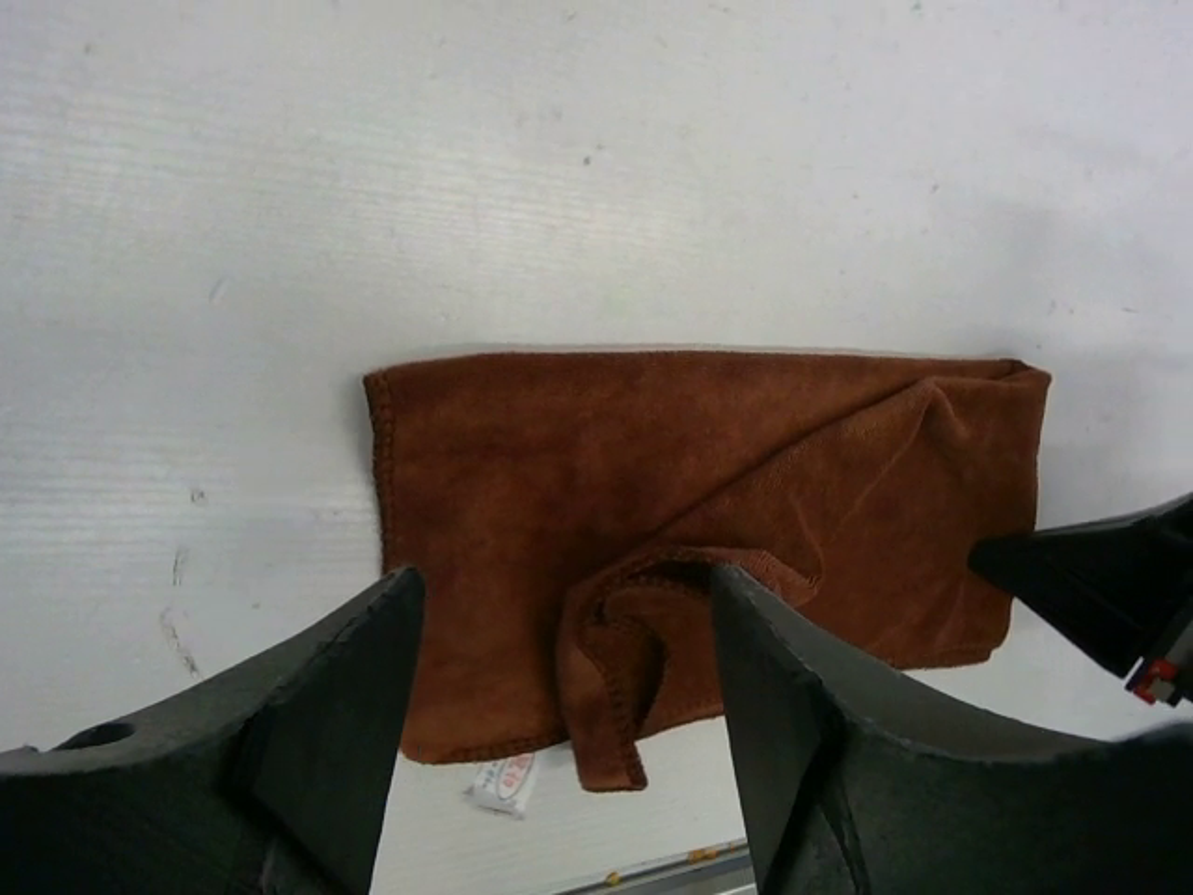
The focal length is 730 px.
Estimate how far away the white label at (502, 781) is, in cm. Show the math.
Physical span ≈ 2.3 cm
Endpoints: (494, 812), (508, 759)
Span in pixels = √((508 − 494)² + (812 − 759)²) = 55 px
Distance from the camera = focal length × physical span ÷ span in pixels = 730 × 2.3 ÷ 55 = 30.5 cm
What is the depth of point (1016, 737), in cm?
6.4
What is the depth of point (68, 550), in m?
0.208
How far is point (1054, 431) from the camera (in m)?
0.376
